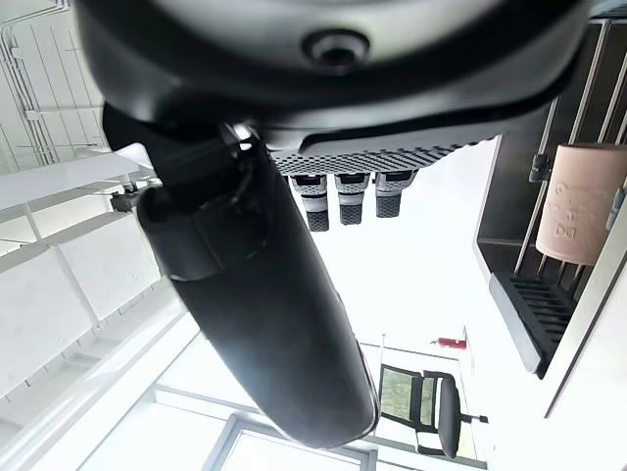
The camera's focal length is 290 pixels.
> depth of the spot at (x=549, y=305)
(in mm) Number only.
380
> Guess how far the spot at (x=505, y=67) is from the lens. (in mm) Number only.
46
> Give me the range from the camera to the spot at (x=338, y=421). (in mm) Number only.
89
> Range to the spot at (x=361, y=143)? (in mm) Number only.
64
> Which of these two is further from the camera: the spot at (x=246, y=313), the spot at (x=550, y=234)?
spot at (x=550, y=234)
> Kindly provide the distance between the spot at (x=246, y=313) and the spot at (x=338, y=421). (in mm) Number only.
48
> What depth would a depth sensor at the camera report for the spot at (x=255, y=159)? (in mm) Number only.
61
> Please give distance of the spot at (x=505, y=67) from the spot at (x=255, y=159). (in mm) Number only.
45
